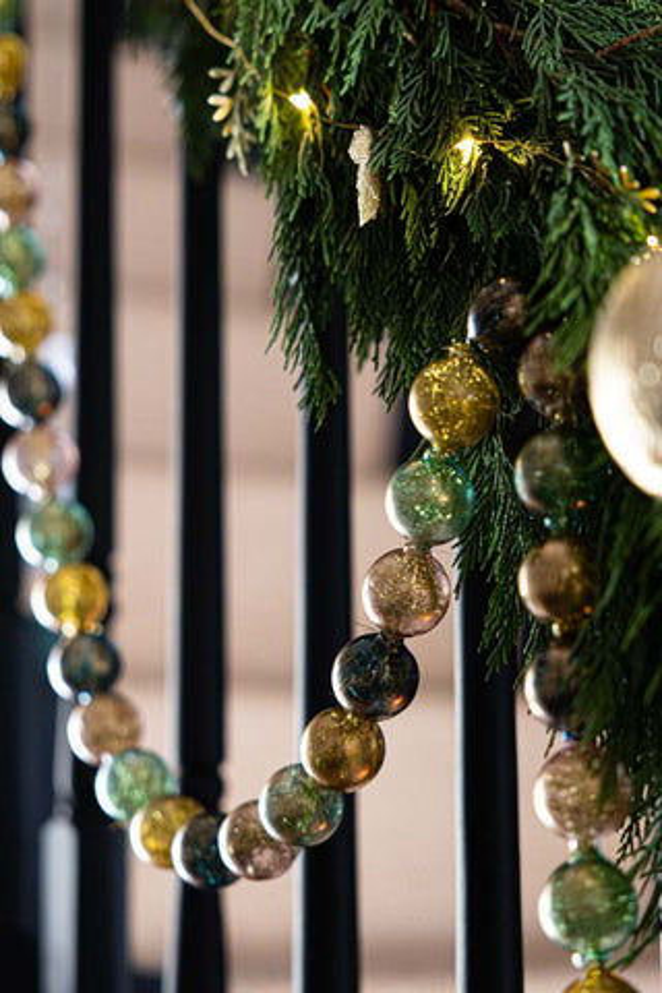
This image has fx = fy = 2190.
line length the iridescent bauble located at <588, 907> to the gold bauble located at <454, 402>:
6 inches.
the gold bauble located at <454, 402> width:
1 inch.
